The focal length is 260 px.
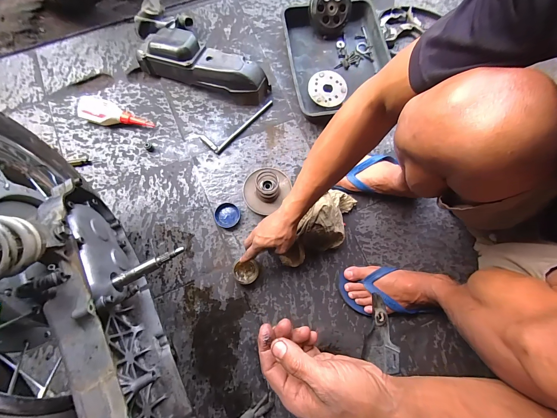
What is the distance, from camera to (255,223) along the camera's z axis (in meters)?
0.632

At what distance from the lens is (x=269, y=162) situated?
66.5cm

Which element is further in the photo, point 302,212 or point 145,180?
point 145,180

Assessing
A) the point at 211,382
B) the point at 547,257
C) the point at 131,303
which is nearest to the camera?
the point at 547,257

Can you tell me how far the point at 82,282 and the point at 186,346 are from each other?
1.217 feet

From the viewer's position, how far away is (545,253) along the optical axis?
0.308 meters

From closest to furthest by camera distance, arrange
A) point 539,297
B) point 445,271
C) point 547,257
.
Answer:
point 539,297 → point 547,257 → point 445,271

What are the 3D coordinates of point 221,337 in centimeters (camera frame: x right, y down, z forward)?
(-12.5, 28.4, 56.7)

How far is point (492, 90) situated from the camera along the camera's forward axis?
21.1 cm

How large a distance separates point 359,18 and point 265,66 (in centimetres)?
31.8

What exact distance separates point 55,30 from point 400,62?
40.14 inches

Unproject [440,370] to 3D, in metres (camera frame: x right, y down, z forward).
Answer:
(0.359, 0.359, 0.570)

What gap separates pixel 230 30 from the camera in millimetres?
748

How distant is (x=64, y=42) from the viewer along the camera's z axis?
725 millimetres

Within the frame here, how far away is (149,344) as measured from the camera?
36.8cm

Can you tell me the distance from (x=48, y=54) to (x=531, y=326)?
1.123m

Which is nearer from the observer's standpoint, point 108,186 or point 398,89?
point 398,89

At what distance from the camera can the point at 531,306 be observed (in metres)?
0.246

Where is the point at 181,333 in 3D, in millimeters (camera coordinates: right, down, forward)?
(-216, 277, 570)

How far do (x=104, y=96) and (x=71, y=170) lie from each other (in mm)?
321

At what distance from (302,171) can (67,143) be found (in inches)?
24.81

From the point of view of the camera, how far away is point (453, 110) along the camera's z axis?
0.225m

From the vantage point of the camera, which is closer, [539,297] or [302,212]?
[539,297]
